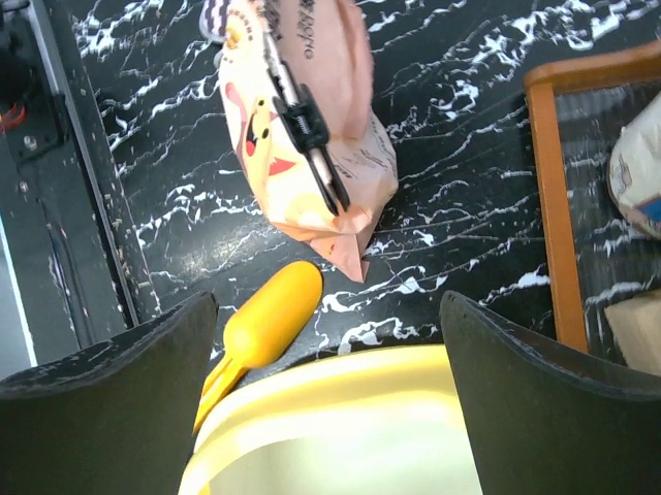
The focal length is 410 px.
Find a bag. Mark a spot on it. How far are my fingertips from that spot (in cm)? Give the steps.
Where the fingertips would meet: pixel (329, 304), depth ≈ 14.9 cm
Bag: pixel (326, 56), depth ≈ 30.1 cm
Ahead = object depth - fingertip depth = 30.1 - 14.9 = 15.2 cm
Right of the fingertips ≈ -0.4 cm
Down from the fingertips ≈ -16.6 cm
Distance = sqrt(ahead^2 + right^2 + down^2) = sqrt(15.2^2 + (-0.4)^2 + (-16.6)^2) = 22.5 cm
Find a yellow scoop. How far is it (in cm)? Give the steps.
Position in the image: (266, 324)
Edge pixels: (228, 321), (269, 363)
Apparent size = sqrt((269 - 228)^2 + (363 - 321)^2) = 59 px
Physical size ≈ 5.4 cm
Distance from the camera = focal length * physical size / apparent size = 410 * 5.4 / 59 = 37.5 cm
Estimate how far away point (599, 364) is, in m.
0.082
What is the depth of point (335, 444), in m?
0.378
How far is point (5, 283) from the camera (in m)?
0.480
